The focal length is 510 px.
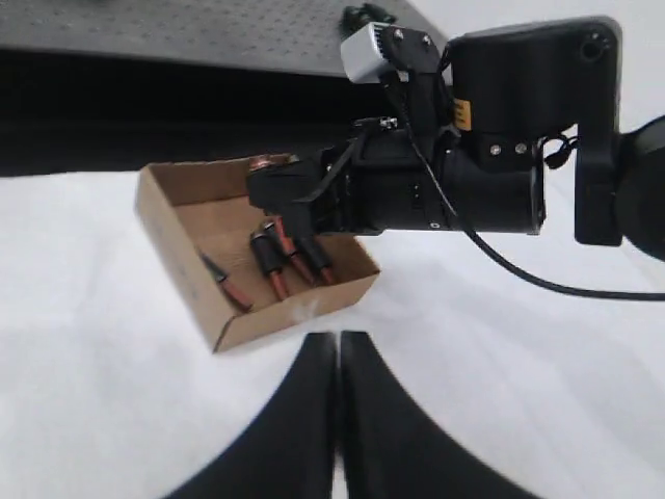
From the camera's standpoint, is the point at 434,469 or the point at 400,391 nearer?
the point at 434,469

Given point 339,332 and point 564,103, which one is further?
point 339,332

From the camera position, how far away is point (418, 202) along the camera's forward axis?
33.2 centimetres

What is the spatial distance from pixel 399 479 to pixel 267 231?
39.3cm

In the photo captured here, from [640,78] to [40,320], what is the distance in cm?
68.9

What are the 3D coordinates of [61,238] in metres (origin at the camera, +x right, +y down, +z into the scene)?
(-0.202, 0.008, 0.385)

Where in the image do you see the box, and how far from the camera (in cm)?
(167, 222), 39.1 cm

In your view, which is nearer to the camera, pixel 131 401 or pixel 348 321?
pixel 131 401

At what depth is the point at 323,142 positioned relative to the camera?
613mm

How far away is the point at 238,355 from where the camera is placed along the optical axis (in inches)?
14.84

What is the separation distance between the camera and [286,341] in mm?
401

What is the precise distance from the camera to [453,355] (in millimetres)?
461

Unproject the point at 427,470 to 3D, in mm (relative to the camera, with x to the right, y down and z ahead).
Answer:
(12, 31, 66)

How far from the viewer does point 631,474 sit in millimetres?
444

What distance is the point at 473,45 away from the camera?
0.286 metres

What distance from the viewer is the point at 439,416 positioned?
41.1cm

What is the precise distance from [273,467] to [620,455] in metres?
0.496

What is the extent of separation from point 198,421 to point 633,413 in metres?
0.412
